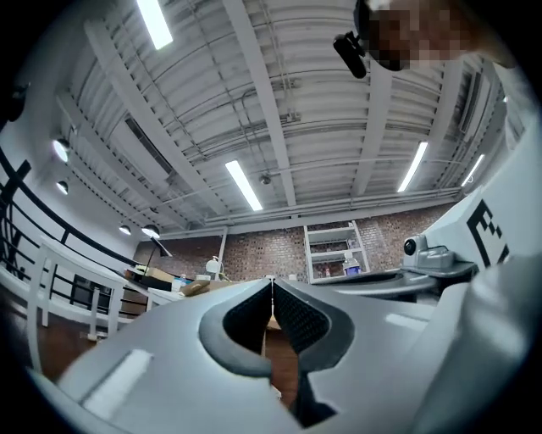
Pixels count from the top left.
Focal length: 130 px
Query: So how far is the point at x=242, y=240 from the point at x=157, y=160? Give it in m.
Result: I'd say 2.67 m.
Query: I want the one farther from the camera, the point at x=157, y=160 or the point at x=173, y=212.
Result: Probably the point at x=173, y=212.
Query: Okay, the point at x=217, y=281 versus the point at x=242, y=240: which one's closer to the camera?
Result: It's the point at x=217, y=281.
Query: Next, the distance between the point at x=367, y=118 and the point at x=384, y=264. Give it in m.
Result: I'd say 2.86 m.
Query: Give the depth of the point at x=367, y=118 relative to the camera. Give it in m.
Result: Around 1.47 m.
Query: Which one is more in the foreground, the point at x=183, y=239 or the point at x=384, y=264?
Result: That would be the point at x=384, y=264.
